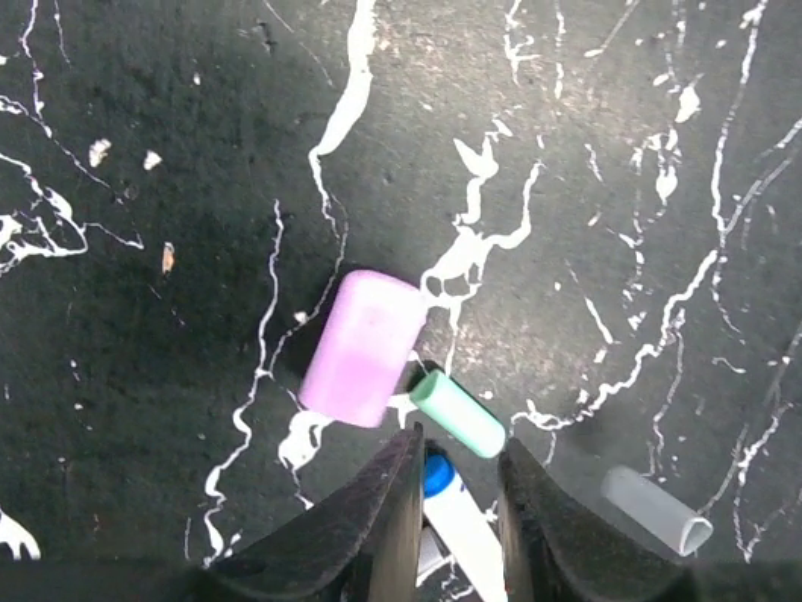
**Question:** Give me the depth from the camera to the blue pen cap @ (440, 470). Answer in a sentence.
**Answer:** From the viewpoint of this photo, the blue pen cap @ (440, 470) is 7.8 in away.

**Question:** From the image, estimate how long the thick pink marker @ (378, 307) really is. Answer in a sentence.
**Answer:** The maximum extent of the thick pink marker @ (378, 307) is roughly 1.6 in.

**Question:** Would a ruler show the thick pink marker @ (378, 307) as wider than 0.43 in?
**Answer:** yes

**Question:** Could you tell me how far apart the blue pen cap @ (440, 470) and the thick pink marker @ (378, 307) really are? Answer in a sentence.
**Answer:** As the crow flies, the blue pen cap @ (440, 470) to the thick pink marker @ (378, 307) is 2.2 in.

